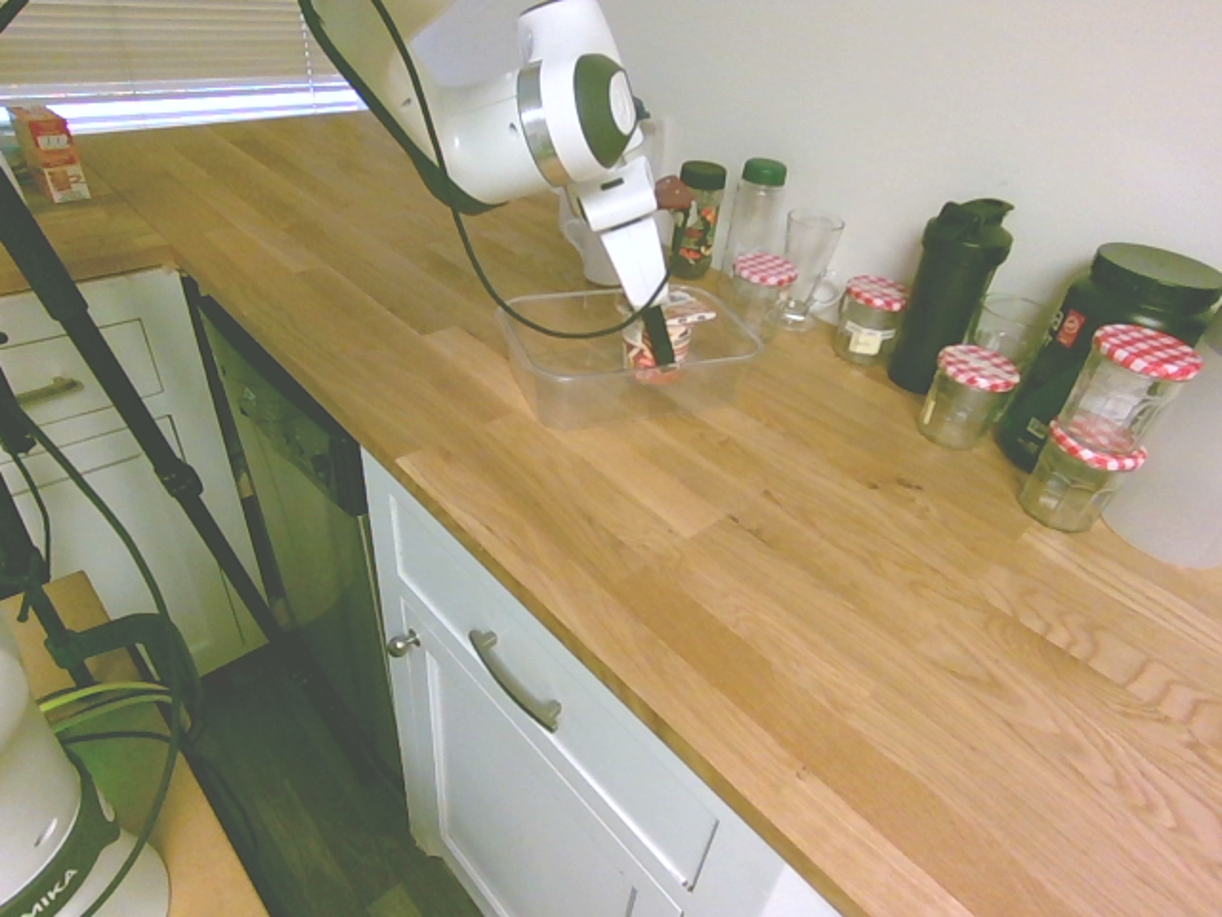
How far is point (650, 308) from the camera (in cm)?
74.4
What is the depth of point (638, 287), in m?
0.683
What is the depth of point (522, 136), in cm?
57.9
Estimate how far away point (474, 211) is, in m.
0.647
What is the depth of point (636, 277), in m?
0.678
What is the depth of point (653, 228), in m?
0.664
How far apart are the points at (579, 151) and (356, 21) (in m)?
0.193
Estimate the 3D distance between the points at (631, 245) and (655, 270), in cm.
3.1
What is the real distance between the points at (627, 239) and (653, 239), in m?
0.024
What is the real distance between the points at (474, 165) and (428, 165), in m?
0.036
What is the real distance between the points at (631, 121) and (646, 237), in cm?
9.6
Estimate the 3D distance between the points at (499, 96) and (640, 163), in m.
0.152
